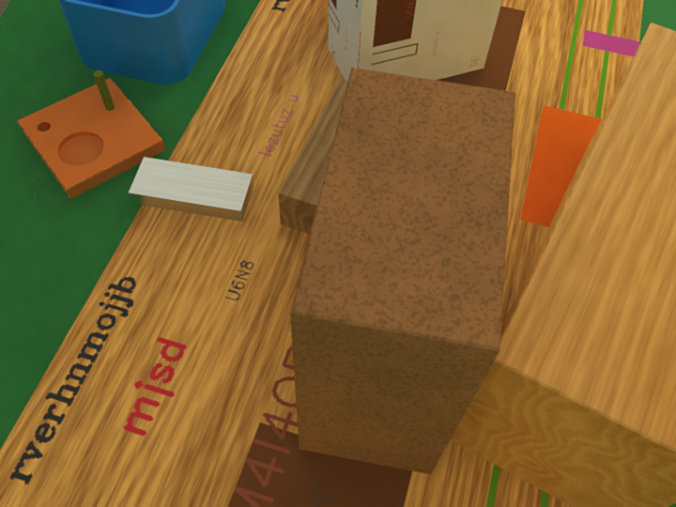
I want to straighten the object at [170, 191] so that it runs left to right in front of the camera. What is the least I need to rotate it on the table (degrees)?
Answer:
10
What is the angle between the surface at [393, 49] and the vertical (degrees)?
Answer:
0
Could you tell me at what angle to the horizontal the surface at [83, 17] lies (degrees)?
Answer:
90
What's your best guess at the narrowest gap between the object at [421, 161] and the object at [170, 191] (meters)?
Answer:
0.063
